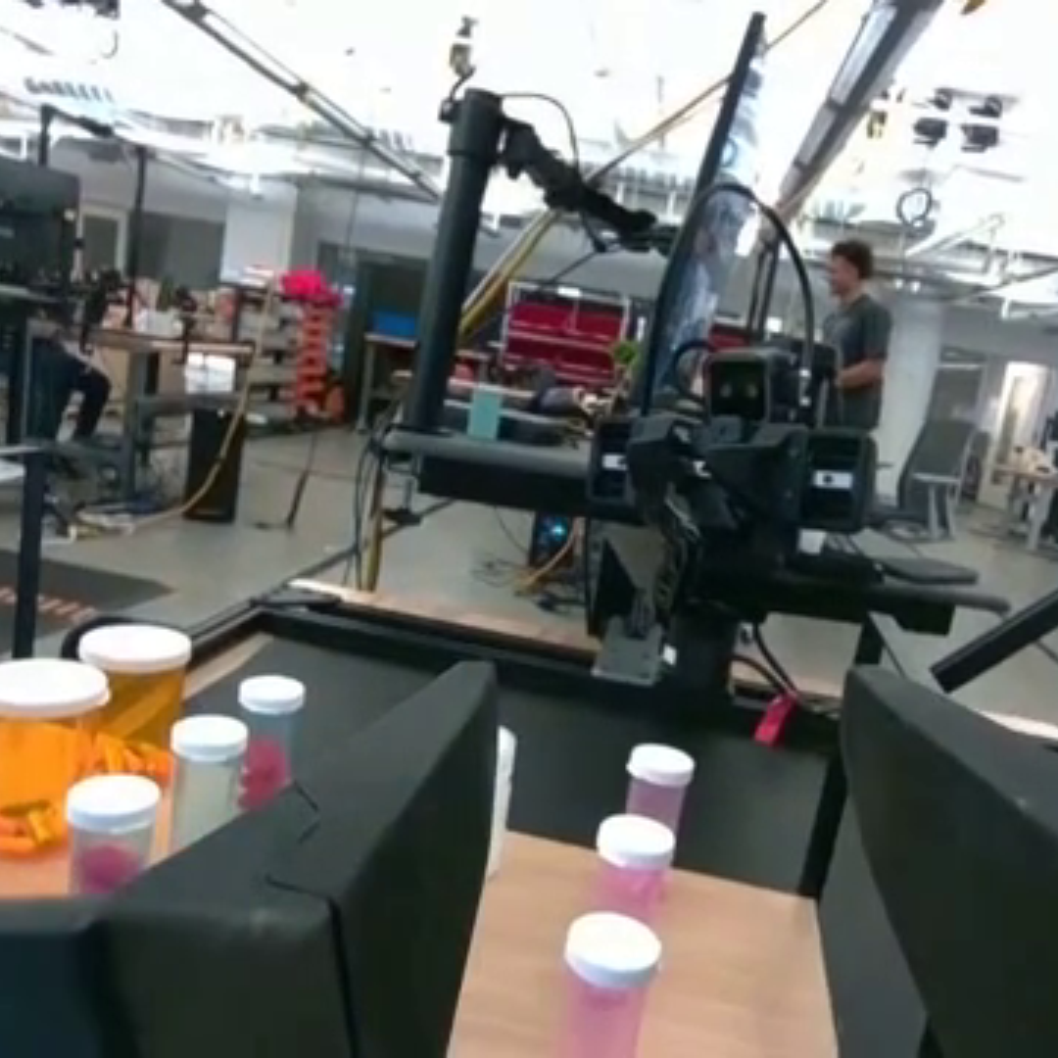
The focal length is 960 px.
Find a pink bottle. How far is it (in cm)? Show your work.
Position in the image: (615, 950)
Edge pixels: (569, 984), (648, 989)
Span in pixels = √((648 − 569)² + (989 − 984)²) = 79 px
True span ≈ 2.5 cm
Depth = focal length × true span / span in pixels = 960 × 2.5 / 79 = 30.4 cm
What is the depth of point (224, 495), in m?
3.528
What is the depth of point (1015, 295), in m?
4.456
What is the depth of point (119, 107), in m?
4.354
